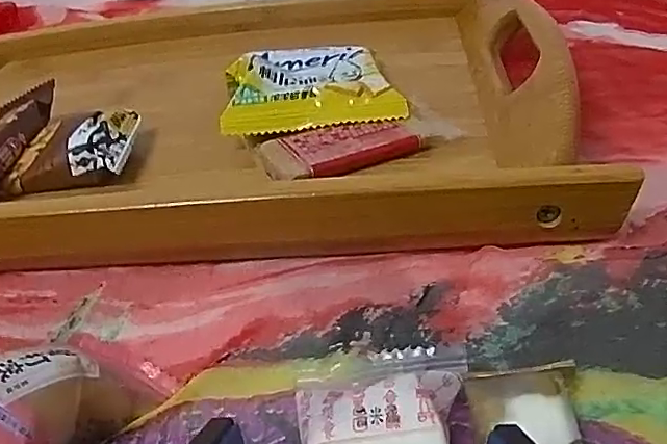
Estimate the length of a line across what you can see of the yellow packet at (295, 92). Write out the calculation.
Actual span ≈ 6.9 cm
Edges: (228, 97), (393, 85)
Span in the image = sqrt((393 - 228)^2 + (97 - 85)^2) = 165 px
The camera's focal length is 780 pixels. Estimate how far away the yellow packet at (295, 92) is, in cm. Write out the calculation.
Depth = focal length * actual span / span in the image = 780 * 6.9 / 165 = 32.6 cm
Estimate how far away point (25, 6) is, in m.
0.69
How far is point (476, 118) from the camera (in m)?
0.33
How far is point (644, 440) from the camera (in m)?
0.18
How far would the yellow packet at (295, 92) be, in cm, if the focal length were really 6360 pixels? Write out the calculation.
Depth = focal length * actual span / span in the image = 6360 * 6.9 / 165 = 266.0 cm
